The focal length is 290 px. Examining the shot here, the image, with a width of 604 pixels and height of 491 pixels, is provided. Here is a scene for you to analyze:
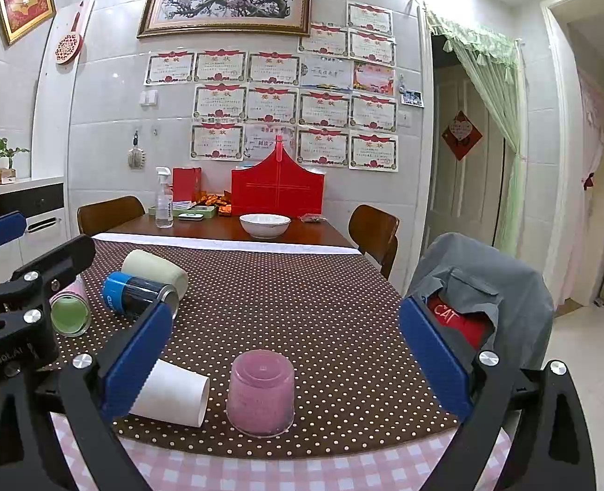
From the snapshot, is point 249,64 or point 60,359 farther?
point 249,64

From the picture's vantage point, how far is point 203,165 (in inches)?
53.57

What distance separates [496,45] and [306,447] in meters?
2.291

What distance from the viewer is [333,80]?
4.307ft

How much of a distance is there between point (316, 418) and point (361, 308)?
0.272m

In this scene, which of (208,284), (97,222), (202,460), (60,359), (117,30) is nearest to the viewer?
(202,460)

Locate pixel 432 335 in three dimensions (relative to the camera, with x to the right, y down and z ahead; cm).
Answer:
(4.5, 3.2, 8.9)

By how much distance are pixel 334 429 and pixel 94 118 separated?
1.772 metres

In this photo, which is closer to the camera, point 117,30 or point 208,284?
point 208,284

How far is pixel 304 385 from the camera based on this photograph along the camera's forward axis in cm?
30.6

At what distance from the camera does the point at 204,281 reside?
558mm

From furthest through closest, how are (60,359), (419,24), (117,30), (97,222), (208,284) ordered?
(419,24) > (117,30) > (97,222) > (208,284) > (60,359)

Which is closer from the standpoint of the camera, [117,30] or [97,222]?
[97,222]

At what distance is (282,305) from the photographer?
1.637ft

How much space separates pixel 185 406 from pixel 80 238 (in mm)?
170

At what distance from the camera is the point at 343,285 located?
1.948 feet

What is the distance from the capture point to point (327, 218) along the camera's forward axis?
1512mm

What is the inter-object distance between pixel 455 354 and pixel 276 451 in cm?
21.4

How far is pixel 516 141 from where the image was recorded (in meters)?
1.495

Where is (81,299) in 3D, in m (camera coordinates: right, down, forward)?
(-0.300, 0.083, 0.305)

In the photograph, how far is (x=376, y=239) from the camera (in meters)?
1.091

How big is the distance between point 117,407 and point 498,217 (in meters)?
2.347

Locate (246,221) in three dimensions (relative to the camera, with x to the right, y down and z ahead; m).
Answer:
(-0.177, -0.075, 0.905)
